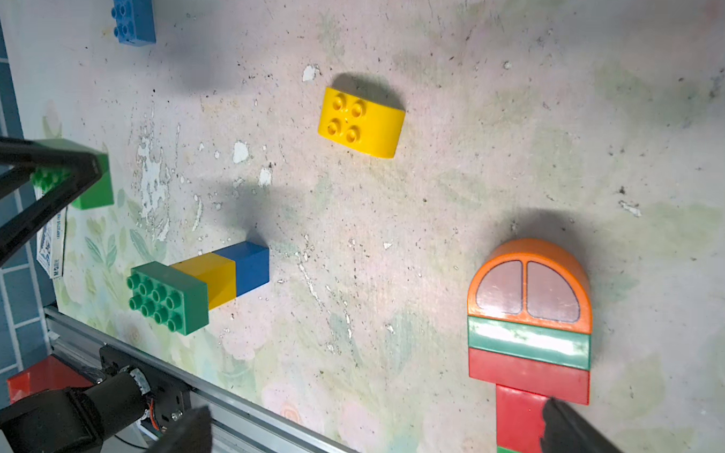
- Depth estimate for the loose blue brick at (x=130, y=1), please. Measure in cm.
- 34.1 centimeters or so.
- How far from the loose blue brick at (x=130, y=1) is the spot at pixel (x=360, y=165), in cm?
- My estimate is 27.9 centimeters.
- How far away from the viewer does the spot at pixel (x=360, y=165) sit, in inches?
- Depth: 10.5 inches.
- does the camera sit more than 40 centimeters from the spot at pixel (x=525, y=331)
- No.
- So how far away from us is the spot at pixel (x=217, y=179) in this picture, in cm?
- Around 35.4 centimeters.
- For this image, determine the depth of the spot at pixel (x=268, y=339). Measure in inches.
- 14.2 inches from the camera.
